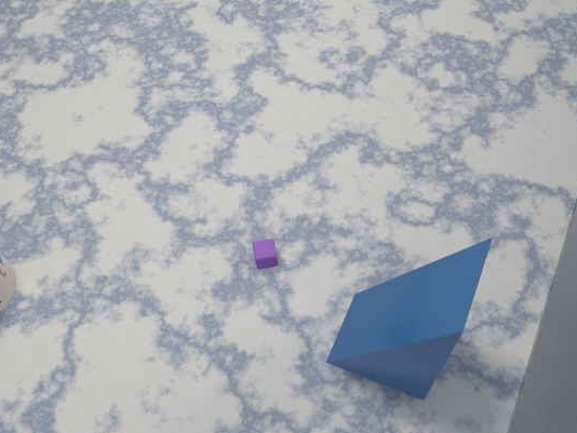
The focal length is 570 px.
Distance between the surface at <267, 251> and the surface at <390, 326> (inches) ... 5
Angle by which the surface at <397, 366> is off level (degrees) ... 90
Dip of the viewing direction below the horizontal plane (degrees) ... 57
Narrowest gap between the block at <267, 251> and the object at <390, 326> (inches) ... 3
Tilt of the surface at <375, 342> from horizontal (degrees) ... 61
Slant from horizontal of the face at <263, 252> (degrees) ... 1
